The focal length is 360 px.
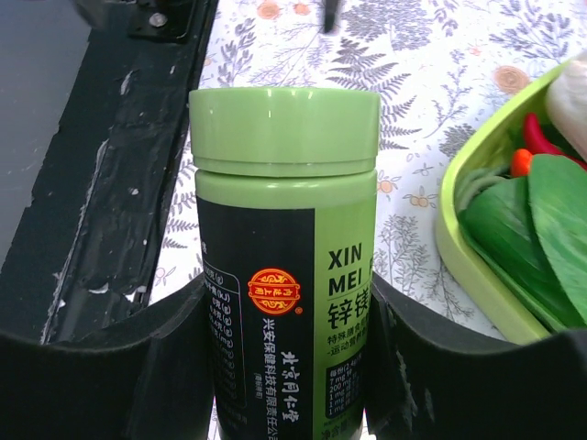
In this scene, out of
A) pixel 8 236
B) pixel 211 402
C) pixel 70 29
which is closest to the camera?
pixel 211 402

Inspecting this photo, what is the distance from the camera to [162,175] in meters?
0.341

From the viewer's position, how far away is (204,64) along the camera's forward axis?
0.392 metres

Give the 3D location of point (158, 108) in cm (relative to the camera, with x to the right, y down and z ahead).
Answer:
(-14.0, -11.9, 37.0)

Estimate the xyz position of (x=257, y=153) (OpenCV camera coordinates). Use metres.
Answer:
(-0.008, -0.015, 0.076)

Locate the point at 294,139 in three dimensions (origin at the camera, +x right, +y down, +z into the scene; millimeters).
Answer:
(0, -18, 75)

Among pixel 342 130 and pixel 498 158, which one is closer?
pixel 342 130

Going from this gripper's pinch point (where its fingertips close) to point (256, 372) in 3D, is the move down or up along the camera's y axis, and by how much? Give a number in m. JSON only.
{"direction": "down", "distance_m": 0.019}

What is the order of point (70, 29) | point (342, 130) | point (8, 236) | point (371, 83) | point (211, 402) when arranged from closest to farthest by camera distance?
point (342, 130) → point (211, 402) → point (8, 236) → point (371, 83) → point (70, 29)

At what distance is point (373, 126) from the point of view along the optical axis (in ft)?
0.285

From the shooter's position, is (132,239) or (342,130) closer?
(342,130)

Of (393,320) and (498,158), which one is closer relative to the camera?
(393,320)

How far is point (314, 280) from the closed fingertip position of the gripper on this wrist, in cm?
6.6

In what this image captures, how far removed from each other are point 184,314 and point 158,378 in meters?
0.021

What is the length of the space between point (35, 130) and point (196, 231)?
8.05 inches

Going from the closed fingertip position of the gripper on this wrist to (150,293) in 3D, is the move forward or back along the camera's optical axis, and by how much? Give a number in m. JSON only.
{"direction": "forward", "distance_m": 0.151}

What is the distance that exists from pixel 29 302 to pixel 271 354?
29.7 centimetres

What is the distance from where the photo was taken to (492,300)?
0.815 feet

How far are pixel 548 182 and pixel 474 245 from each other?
0.053m

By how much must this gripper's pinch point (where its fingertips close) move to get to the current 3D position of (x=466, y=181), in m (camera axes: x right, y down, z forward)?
(0.137, -0.053, 0.133)

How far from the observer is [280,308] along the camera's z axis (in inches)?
3.36

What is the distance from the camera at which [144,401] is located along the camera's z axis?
6.6cm

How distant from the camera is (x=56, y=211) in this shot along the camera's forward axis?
0.324 metres

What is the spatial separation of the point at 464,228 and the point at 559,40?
33.5cm

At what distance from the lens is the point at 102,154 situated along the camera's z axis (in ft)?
1.140

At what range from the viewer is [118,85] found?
379mm
